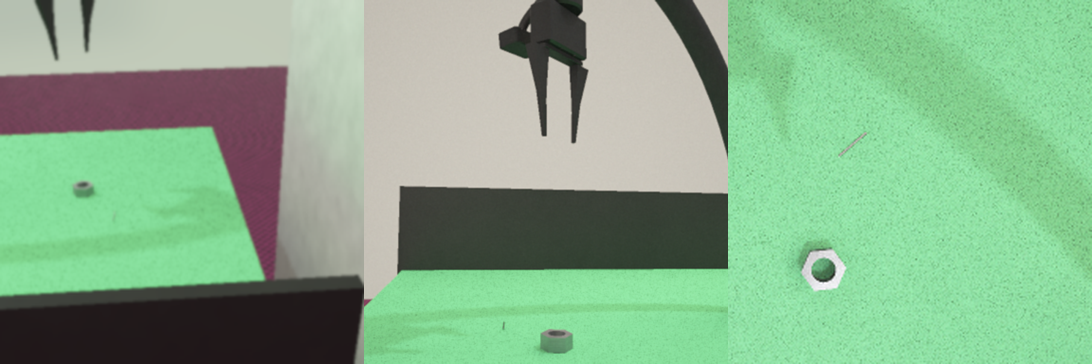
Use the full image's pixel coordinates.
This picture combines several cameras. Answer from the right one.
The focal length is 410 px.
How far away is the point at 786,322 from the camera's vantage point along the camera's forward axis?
383 millimetres

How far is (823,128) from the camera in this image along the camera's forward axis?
0.41m

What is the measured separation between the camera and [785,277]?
386mm

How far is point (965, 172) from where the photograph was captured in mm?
440

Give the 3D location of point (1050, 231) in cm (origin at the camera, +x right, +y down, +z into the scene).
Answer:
(13.5, 5.5, 45.9)

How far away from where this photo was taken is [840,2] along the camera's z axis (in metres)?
0.42

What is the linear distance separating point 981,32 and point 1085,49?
0.335 feet

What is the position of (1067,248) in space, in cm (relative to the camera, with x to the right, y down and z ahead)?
(15.4, 7.3, 46.3)

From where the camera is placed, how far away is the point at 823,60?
1.350ft

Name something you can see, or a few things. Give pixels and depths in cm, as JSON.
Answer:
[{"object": "nut", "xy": [828, 281], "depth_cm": 37.9}]

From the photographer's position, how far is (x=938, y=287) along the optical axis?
426 mm

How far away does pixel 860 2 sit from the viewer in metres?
0.42
